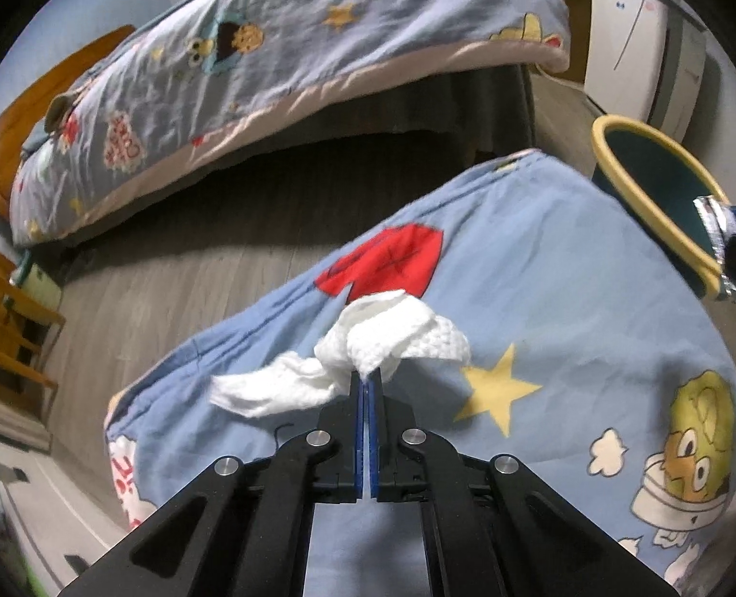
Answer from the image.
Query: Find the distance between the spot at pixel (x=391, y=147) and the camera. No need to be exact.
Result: 65 cm
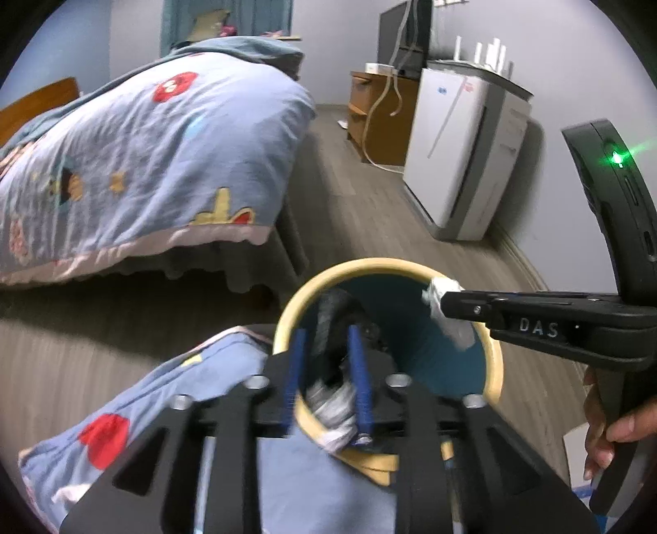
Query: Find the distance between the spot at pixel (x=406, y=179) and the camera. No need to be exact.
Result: 100 cm
